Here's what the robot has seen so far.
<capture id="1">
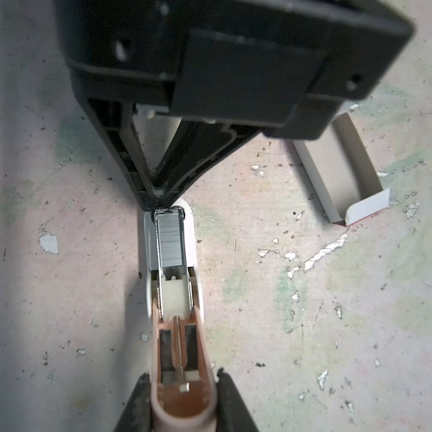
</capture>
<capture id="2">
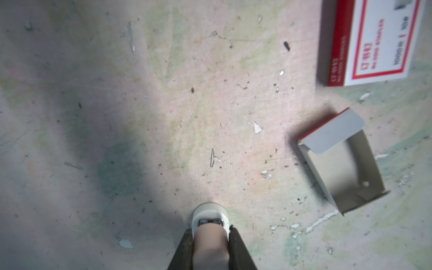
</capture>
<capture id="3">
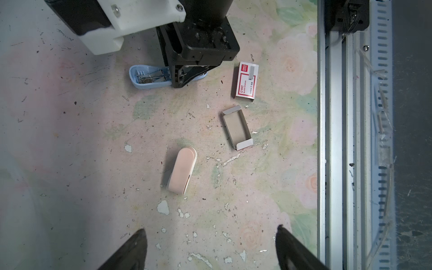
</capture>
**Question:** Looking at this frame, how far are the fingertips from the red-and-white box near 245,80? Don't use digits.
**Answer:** twenty-one centimetres

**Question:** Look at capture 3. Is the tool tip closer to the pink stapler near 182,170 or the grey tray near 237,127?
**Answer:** the pink stapler

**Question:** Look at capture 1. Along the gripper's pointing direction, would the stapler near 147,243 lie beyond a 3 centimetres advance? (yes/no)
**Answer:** yes

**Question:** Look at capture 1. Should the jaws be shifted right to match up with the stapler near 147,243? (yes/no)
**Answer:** no

